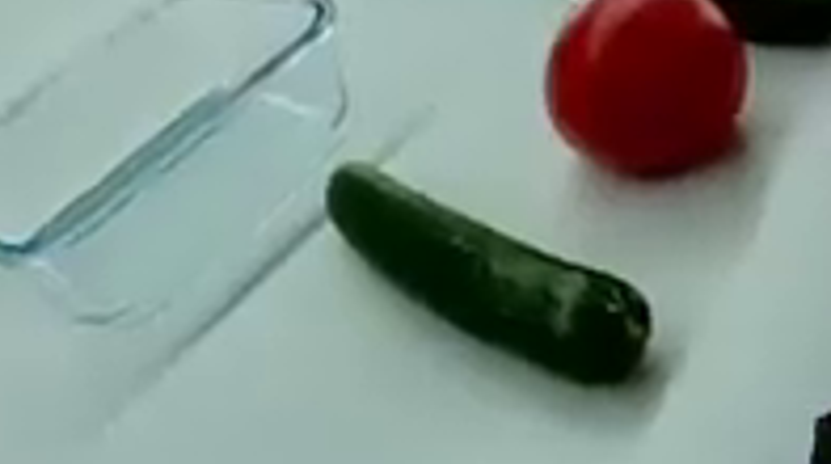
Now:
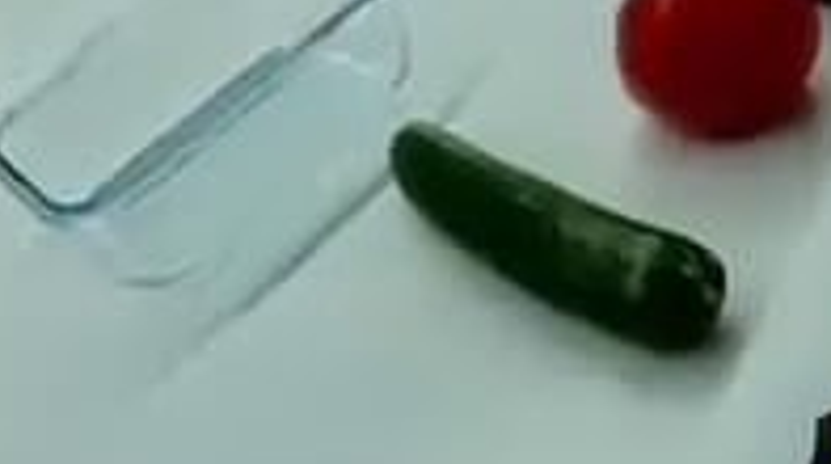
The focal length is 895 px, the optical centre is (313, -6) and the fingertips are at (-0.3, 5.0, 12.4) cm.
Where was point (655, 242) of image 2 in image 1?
[582, 280]
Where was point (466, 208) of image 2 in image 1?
[402, 249]
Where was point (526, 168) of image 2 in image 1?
[458, 209]
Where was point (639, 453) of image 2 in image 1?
out of view
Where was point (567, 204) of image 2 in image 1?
[497, 244]
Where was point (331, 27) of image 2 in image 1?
[270, 68]
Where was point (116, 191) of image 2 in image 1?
[59, 231]
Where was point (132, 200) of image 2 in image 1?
[76, 239]
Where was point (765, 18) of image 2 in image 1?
[692, 62]
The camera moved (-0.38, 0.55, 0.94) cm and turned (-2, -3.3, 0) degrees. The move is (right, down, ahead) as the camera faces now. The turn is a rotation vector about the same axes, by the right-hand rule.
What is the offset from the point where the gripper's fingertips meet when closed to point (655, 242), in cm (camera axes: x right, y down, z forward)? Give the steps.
Same point in image 1: (582, 280)
Lens distortion: too large to triangulate
Depth by eye ≈ 23.2 cm
Right of the camera ≈ 9.7 cm
Down from the camera ≈ 7.0 cm
From the fingertips = (right, down, depth) − fingertips = (9.7, 7.0, 23.2) − (-0.3, 5.0, 12.4) = (10.0, 2.0, 10.8) cm
Between the fingers? no
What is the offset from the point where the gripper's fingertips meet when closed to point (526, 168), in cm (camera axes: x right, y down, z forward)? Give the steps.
Same point in image 1: (458, 209)
Lens distortion: too large to triangulate
Depth by eye ≈ 32.8 cm
Right of the camera ≈ 8.1 cm
Down from the camera ≈ 6.6 cm
From the fingertips = (right, down, depth) − fingertips = (8.1, 6.6, 32.8) − (-0.3, 5.0, 12.4) = (8.4, 1.6, 20.4) cm
Between the fingers? no
